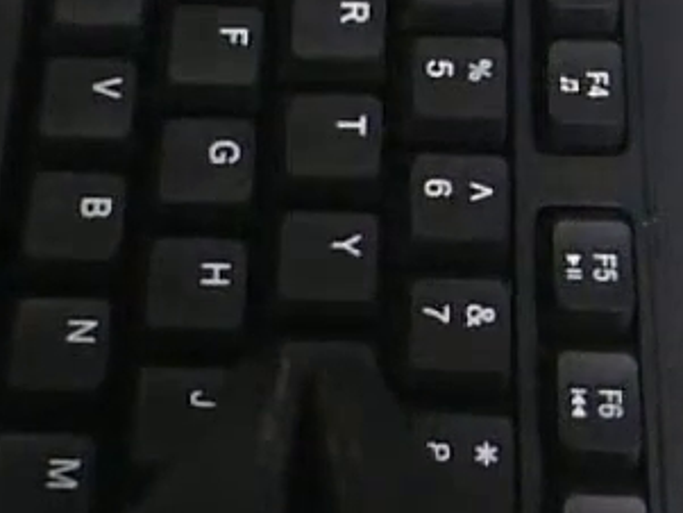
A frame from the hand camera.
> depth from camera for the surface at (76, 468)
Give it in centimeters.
15.5
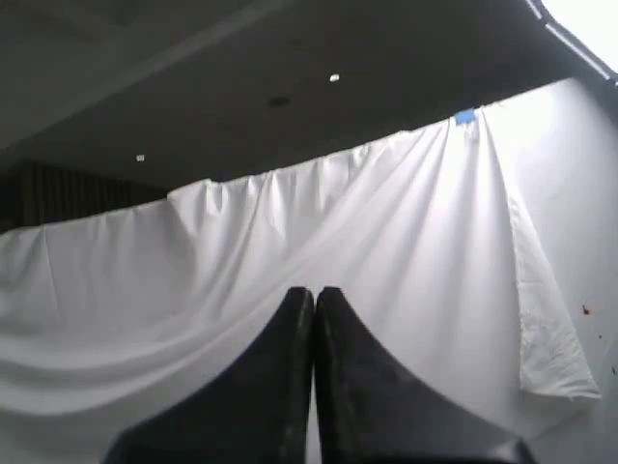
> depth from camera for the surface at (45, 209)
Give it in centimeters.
502.8
